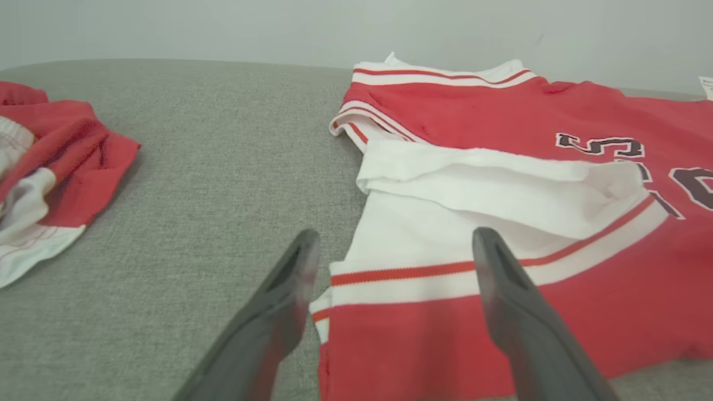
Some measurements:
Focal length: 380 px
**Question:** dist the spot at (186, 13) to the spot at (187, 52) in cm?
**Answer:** 4.6

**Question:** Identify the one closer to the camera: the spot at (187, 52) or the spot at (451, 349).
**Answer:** spot at (451, 349)

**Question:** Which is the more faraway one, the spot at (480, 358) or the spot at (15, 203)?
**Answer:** spot at (15, 203)

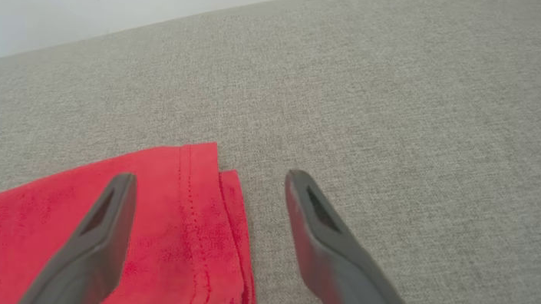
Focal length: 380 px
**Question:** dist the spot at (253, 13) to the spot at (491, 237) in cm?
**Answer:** 26.6

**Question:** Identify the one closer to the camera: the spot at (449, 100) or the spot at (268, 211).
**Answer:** spot at (268, 211)

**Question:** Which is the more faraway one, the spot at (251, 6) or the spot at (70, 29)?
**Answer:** spot at (70, 29)

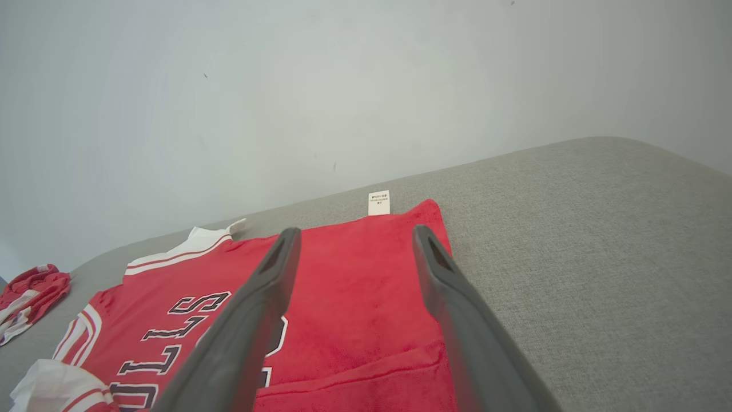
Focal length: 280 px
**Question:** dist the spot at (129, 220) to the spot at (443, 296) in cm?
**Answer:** 93.0

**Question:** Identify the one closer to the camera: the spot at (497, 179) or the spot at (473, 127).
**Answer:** spot at (497, 179)

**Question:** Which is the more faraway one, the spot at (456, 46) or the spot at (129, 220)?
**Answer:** spot at (129, 220)

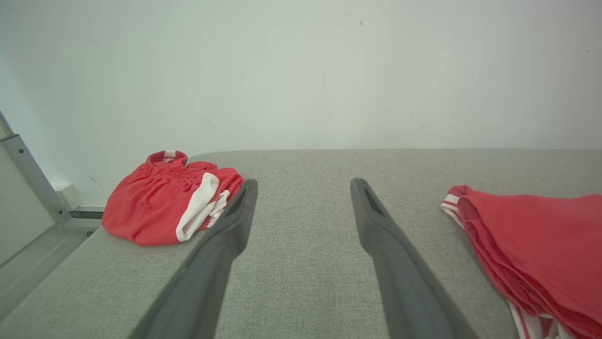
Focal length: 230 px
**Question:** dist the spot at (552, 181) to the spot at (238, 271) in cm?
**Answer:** 47.4

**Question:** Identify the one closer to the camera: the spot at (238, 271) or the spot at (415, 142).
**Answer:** spot at (238, 271)

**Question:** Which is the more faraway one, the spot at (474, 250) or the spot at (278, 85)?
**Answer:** spot at (278, 85)

